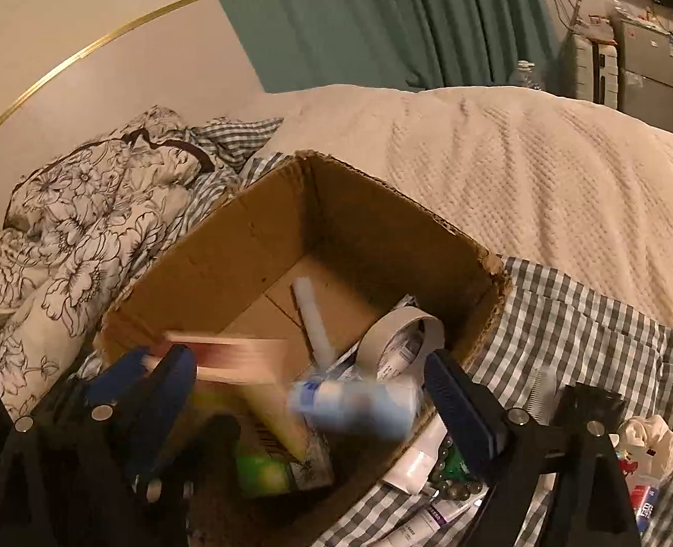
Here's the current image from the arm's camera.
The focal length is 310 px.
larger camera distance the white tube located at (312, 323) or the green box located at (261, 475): the white tube
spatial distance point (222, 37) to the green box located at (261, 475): 113.3 cm
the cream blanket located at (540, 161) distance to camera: 35.6 cm
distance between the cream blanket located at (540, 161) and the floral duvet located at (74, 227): 64.9 cm
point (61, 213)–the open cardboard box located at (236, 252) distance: 27.0 cm
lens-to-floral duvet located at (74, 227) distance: 30.3 cm
